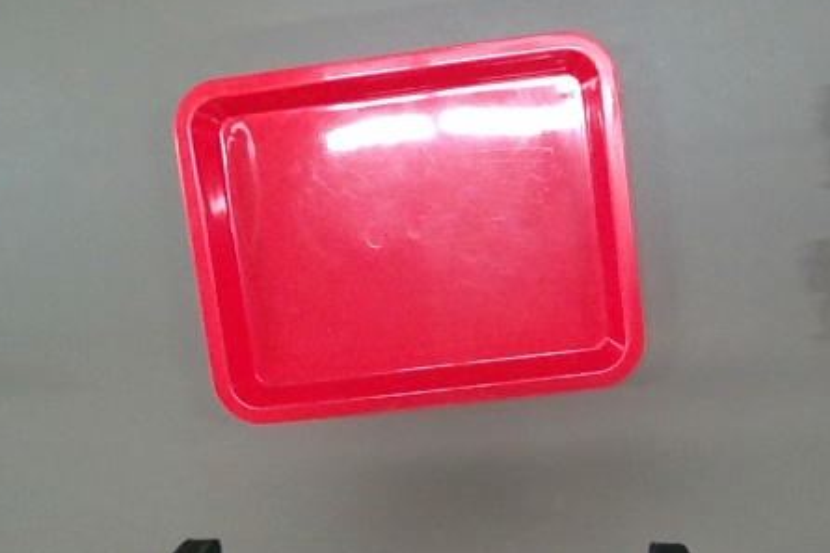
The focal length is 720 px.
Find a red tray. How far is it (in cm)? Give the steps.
Position in the image: (412, 226)
Opposite edges: (194, 252), (629, 204)
Span in pixels = sqrt((629 - 194)**2 + (252 - 204)**2) = 438 px
Real span ~ 32.9 cm
Depth = focal length * real span / span in pixels = 720 * 32.9 / 438 = 54.1 cm
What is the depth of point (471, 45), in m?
0.532
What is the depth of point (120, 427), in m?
0.593
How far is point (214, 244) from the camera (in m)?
0.553
